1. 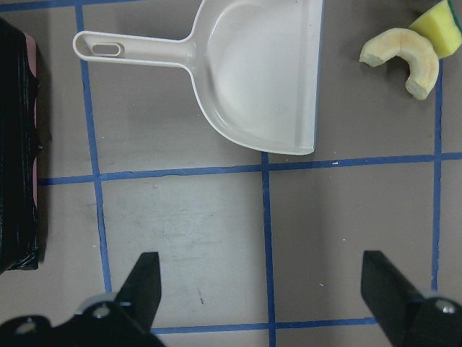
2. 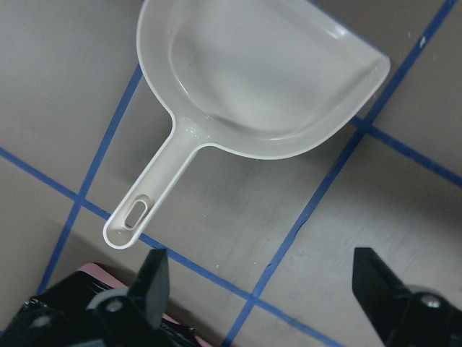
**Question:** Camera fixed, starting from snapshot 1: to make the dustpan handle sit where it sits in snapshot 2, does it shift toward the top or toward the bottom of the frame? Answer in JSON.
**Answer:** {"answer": "toward the bottom"}

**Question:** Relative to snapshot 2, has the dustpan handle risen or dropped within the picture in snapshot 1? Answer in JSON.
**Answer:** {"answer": "risen"}

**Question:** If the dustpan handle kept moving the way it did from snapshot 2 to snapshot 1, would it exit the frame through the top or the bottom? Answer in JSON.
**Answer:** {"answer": "the top"}

